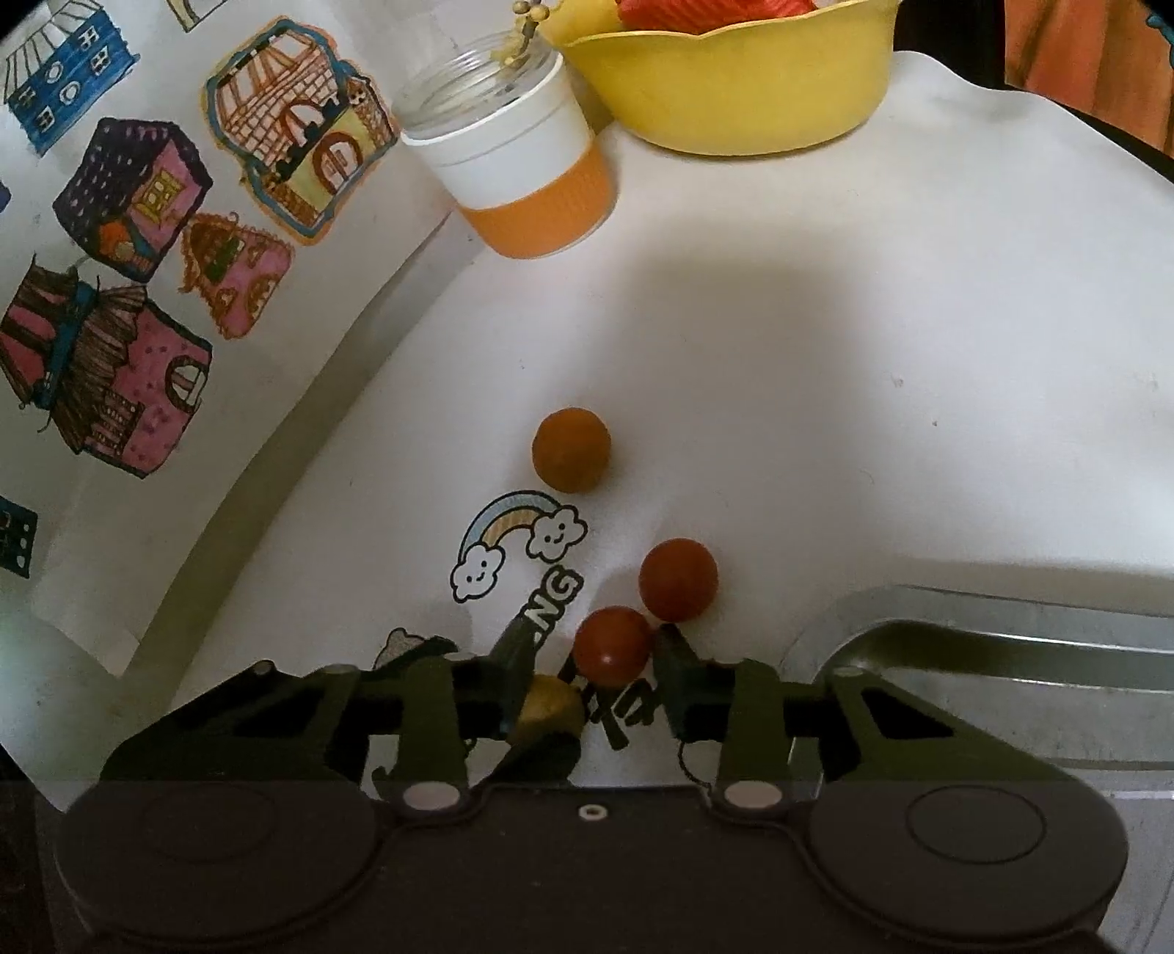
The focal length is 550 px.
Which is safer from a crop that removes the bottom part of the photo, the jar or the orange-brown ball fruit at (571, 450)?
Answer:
the jar
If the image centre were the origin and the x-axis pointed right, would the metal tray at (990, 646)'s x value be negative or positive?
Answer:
positive
